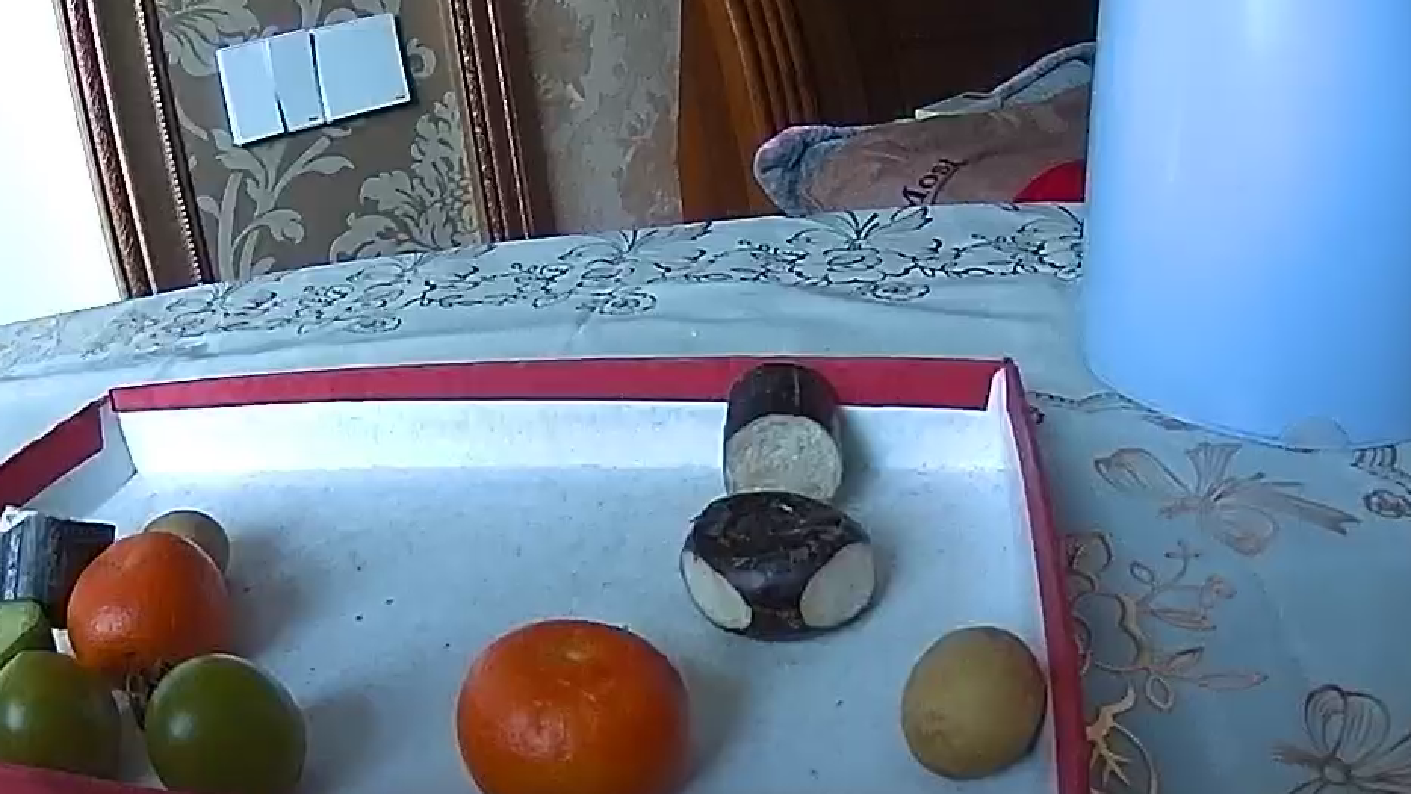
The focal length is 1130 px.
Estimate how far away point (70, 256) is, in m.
0.869
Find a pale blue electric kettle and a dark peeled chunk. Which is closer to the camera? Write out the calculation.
Pale blue electric kettle: pixel (1296, 200), depth ≈ 29.2 cm
Dark peeled chunk: pixel (767, 563), depth ≈ 24.8 cm
Comparison: 24.8 < 29.2
Closer: dark peeled chunk
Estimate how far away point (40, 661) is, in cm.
23.4
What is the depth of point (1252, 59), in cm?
28.2
